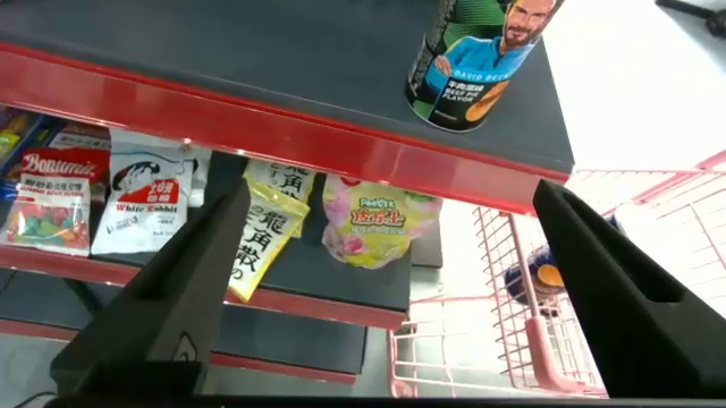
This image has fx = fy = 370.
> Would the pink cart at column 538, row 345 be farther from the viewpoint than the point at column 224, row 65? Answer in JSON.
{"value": true}
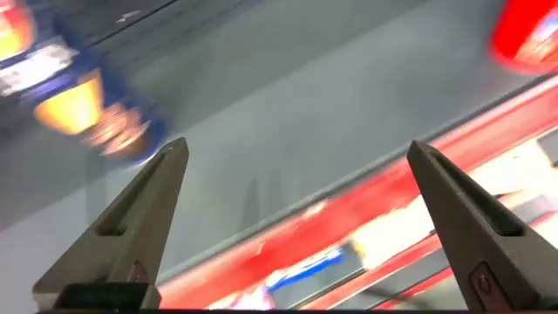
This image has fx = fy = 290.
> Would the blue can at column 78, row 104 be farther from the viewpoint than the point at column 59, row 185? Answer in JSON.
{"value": false}
